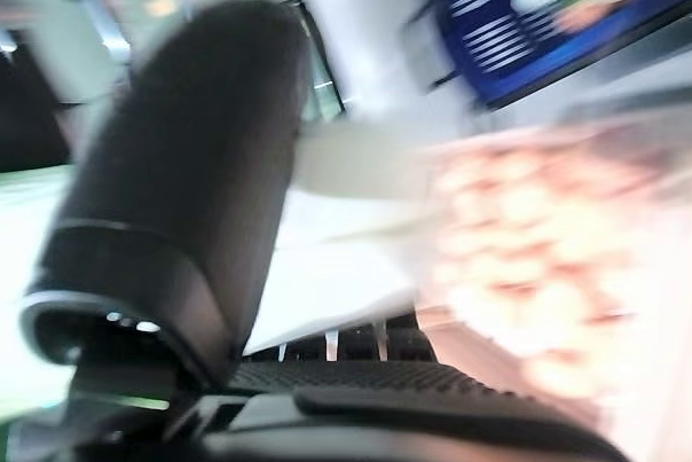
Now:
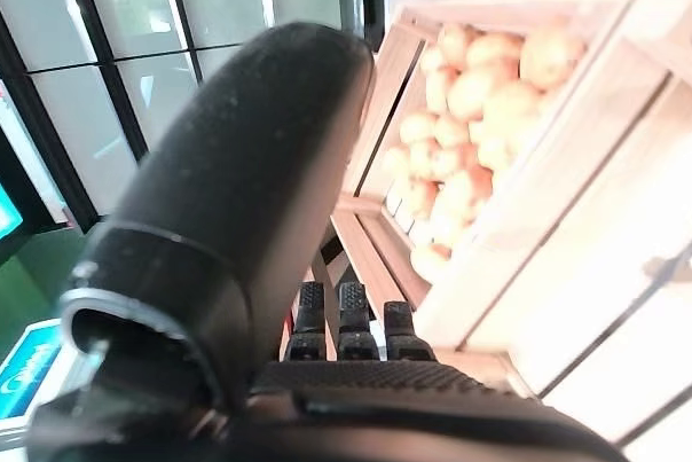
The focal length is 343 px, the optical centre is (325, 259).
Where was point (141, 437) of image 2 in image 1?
on the gripper
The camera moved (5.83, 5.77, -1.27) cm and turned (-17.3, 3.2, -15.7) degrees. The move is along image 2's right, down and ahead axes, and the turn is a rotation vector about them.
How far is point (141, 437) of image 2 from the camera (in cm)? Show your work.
Same point in image 1: it moves with the camera, so can't triangulate
Estimated depth ~ 5.0 cm
